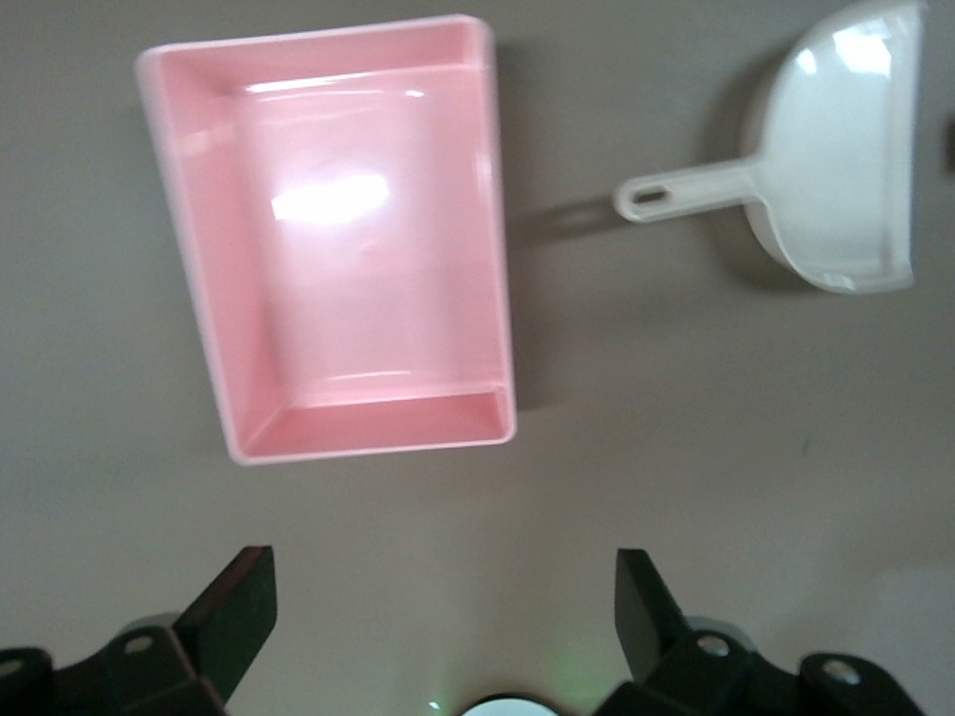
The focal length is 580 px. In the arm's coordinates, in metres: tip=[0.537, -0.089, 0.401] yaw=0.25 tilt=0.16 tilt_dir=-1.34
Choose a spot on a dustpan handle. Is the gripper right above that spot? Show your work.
Dustpan handle: at (721, 185)
Going straight down, the gripper lands at: (471, 325)
Offset right in the image ≈ 0.211 m
Offset up in the image ≈ 0.122 m
Image right, in the arm's axes = (cos(yaw), sin(yaw)) = (cos(0.25), sin(0.25)) = (0.969, 0.247)
Image up, in the arm's axes = (-sin(yaw), cos(yaw)) = (-0.247, 0.969)
Move = offset right × image right + offset up × image up = 0.211 × (0.969, 0.247) + 0.122 × (-0.247, 0.969) = (0.174, 0.170) m
Target = tip + move = (0.537, -0.089) + (0.174, 0.170) = (0.711, 0.081) m
Distance to move = √(0.174² + 0.170²) = 0.243 m
Lined up (within 0.02 m)? 0.243 ≥ 0.02, so no
